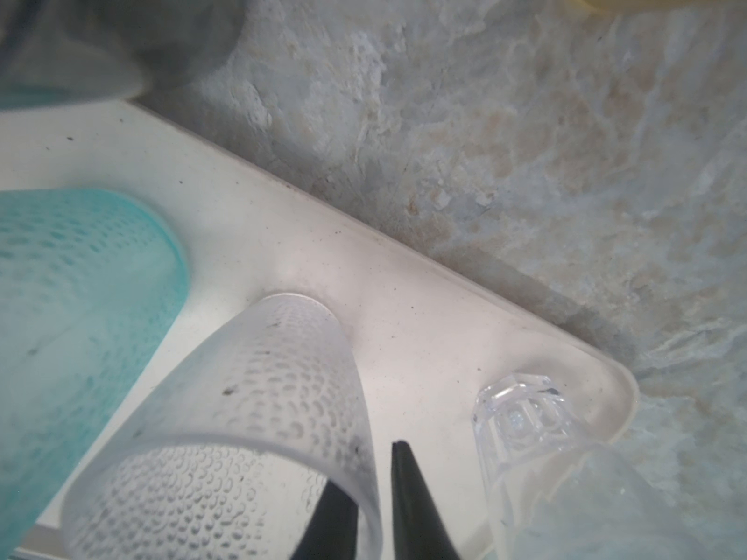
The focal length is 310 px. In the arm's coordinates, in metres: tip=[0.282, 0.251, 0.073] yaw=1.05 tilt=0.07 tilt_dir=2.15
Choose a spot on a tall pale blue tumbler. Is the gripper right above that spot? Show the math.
Tall pale blue tumbler: pixel (71, 275)
Going straight down, the gripper lands at: (378, 340)
Gap right in the image ≈ -0.080 m
Gap up in the image ≈ 0.053 m
Image right, in the arm's axes = (cos(yaw), sin(yaw)) = (cos(1.05), sin(1.05)) = (0.498, 0.867)
Image up, in the arm's axes = (-sin(yaw), cos(yaw)) = (-0.867, 0.498)
Move = gap right × image right + gap up × image up = -0.080 × (0.498, 0.867) + 0.053 × (-0.867, 0.498) = (-0.086, -0.043) m
Target = tip + move = (0.282, 0.251) + (-0.086, -0.043) = (0.196, 0.208) m
Length of the move = √((-0.086)² + (-0.043)²) = 0.096 m
Lined up (within 0.02 m)? 0.096 ≥ 0.02, so no
